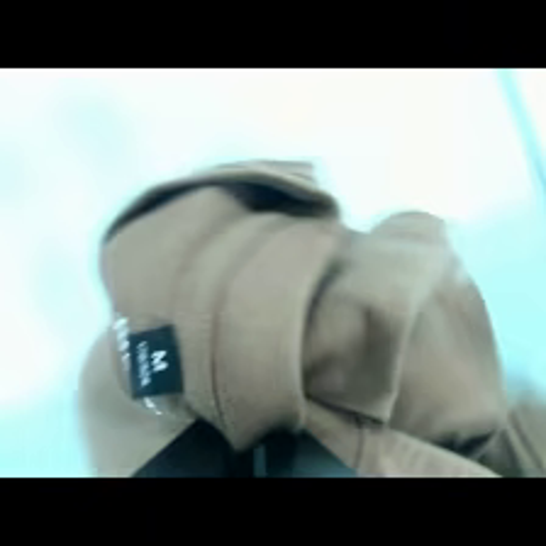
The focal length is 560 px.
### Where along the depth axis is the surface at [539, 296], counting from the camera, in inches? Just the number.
13.6

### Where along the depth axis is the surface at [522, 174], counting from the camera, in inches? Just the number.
13.6

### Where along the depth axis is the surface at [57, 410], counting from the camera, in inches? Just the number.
16.1

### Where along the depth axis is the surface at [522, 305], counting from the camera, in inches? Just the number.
13.7

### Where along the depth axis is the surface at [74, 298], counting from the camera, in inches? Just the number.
15.9

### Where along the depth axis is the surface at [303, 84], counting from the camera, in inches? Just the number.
14.5

